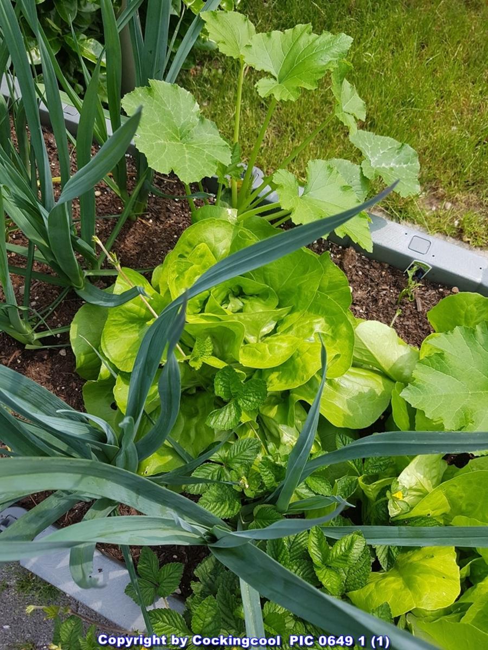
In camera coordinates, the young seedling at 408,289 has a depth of 108.3 centimetres.
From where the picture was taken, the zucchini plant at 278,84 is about 95.4 centimetres away.
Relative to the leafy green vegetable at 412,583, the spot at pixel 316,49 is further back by 13.2 centimetres.
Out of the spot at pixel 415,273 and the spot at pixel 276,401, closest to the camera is the spot at pixel 276,401.
